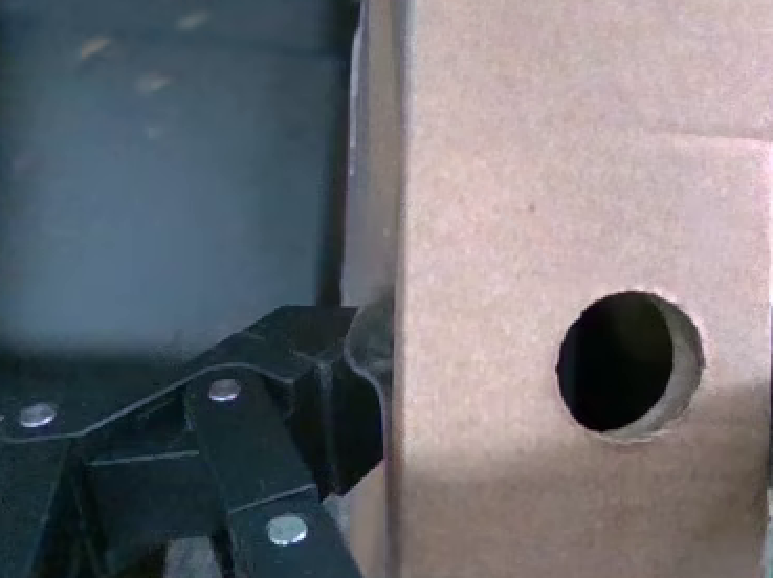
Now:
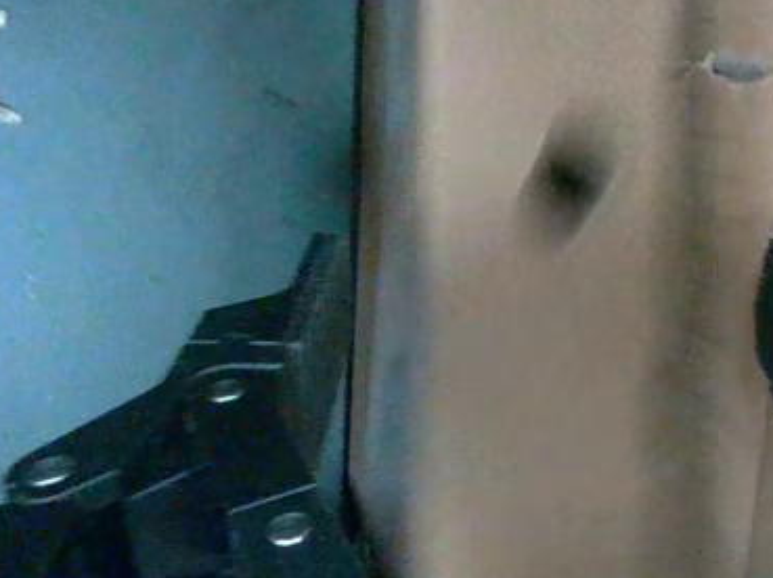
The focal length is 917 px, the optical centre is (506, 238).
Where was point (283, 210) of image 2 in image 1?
[291, 190]
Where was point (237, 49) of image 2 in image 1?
[274, 104]
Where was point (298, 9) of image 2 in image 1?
[306, 86]
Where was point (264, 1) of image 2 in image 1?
[290, 81]
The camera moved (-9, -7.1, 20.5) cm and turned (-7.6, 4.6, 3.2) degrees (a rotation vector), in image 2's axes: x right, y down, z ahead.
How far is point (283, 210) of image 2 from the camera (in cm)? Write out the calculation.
In image 1: (291, 190)
Lens distortion: small
Without the rotation = (291, 190) rotated by (7.6, -4.6, -3.2) degrees = (202, 79)
Parallax in y = 79 − 210 = -131 px
Pixels from centre = 79 − 238 = -159 px
Depth = (focal length × move down − pixels from centre × move ahead) ÷ parallax = (917 × (-7.1) − (-159) × 20.5) ÷ (-131) = (-6510.7 − (-3259.5)) ÷ (-131) = -3251.2 ÷ (-131) = 24.8 cm
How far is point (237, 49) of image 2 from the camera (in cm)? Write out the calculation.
In image 1: (274, 104)
Lens distortion: small
Without the rotation = (274, 104) rotated by (7.6, -4.6, -3.2) degrees = (175, -12)
Parallax in x = 175 − 237 = -62 px
Pixels from centre = 175 − 506 = -331 px
Depth = (focal length × move right − pixels from centre × move ahead) ÷ parallax = (917 × (-9) − (-331) × 20.5) ÷ (-62) = (-8253 − (-6785.5)) ÷ (-62) = -1467.5 ÷ (-62) = 23.7 cm
